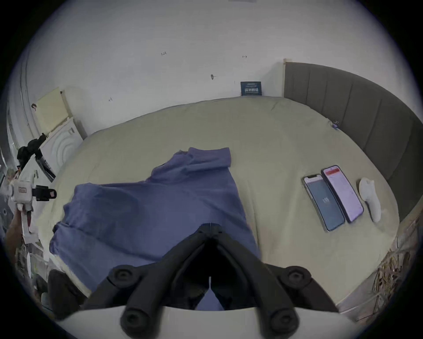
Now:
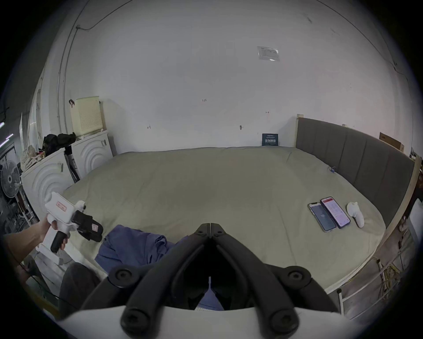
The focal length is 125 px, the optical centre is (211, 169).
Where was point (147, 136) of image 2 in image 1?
[111, 109]
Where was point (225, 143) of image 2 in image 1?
[196, 98]
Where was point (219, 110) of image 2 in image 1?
[183, 60]
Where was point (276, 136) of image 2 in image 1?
[258, 84]
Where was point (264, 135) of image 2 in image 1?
[242, 84]
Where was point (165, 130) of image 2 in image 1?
[127, 97]
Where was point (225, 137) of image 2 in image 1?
[195, 91]
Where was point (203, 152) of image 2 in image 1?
[167, 112]
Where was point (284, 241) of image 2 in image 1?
hidden
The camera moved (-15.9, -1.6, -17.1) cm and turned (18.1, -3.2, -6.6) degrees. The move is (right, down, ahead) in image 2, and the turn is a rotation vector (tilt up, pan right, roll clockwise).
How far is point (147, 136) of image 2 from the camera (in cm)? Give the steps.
Match in image 1: (111, 109)
Lens distortion: too large to triangulate
Estimated depth ≈ 126.3 cm
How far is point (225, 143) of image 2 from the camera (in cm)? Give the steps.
Match in image 1: (196, 98)
Lens distortion: too large to triangulate
Estimated depth ≈ 123.7 cm
